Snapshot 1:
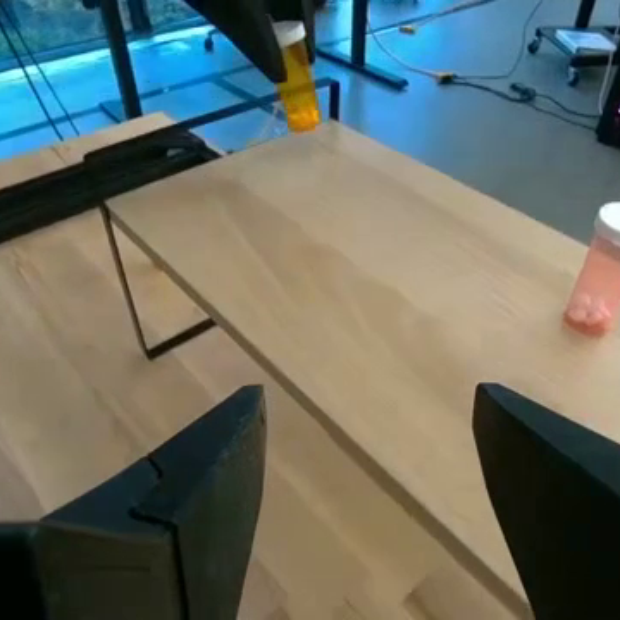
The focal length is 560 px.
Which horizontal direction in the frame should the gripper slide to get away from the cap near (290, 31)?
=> right
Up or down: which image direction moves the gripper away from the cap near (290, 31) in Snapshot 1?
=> down
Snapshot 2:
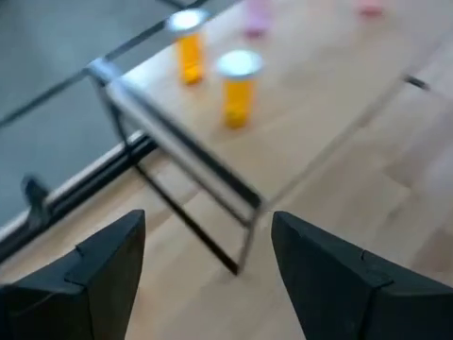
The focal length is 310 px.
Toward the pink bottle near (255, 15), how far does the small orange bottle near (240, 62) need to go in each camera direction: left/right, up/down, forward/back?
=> 3cm to the right, 8cm up, 9cm forward
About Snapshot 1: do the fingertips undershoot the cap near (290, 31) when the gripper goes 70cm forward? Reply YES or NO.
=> NO
